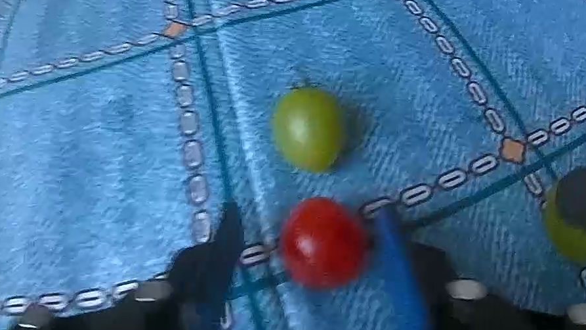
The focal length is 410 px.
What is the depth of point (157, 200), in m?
0.146
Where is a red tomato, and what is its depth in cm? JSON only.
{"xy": [323, 241], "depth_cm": 11.2}
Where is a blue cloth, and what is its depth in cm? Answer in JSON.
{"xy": [61, 114], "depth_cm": 17.2}
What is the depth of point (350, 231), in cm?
11.4
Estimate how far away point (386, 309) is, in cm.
11.8
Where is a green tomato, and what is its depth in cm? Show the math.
Position in the image: (309, 117)
Endpoints: (308, 87), (308, 170)
Size in the image = 170 − 87 = 83 px
Actual size ≈ 3.0 cm
Depth = focal length × actual size ÷ size in the image = 410 × 3.0 ÷ 83 = 14.8 cm
